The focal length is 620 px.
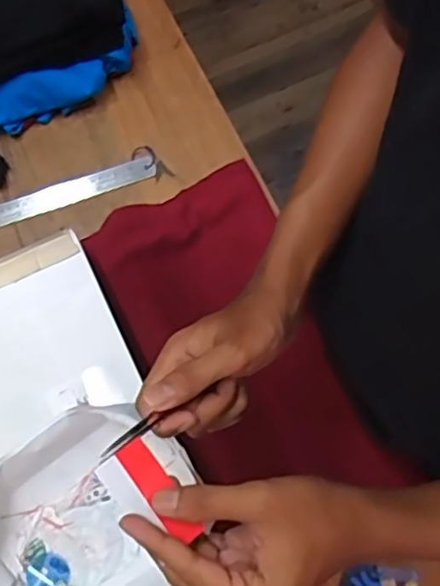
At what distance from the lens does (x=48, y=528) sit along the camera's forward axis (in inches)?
21.03

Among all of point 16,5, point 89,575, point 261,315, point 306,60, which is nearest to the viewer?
point 261,315

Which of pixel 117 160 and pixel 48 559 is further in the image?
pixel 117 160

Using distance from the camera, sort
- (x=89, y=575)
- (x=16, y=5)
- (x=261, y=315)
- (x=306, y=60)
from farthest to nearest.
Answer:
(x=306, y=60) → (x=16, y=5) → (x=89, y=575) → (x=261, y=315)

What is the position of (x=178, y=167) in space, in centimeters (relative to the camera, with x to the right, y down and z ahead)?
(-5.2, -15.9, 78.5)

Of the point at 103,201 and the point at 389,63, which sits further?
the point at 103,201

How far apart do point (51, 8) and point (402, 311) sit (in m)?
0.558

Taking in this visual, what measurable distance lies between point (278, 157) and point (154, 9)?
0.828 metres

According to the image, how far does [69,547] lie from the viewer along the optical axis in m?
0.532

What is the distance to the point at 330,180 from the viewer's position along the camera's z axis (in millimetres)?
463

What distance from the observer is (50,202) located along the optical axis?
0.772 metres

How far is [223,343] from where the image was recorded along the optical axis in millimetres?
411

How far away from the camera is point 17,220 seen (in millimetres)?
767

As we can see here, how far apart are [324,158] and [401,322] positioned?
0.134 meters

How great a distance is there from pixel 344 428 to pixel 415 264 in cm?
32.4

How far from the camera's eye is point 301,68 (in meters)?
1.685

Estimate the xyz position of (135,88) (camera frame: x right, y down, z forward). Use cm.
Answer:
(-11.0, -26.7, 80.5)

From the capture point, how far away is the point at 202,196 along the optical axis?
0.763 meters

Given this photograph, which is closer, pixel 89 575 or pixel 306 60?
pixel 89 575

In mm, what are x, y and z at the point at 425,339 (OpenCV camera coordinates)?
(149, 33, 453)

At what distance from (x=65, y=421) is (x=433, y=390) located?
0.947 ft

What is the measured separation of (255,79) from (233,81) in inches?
2.31

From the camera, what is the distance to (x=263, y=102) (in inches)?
65.51
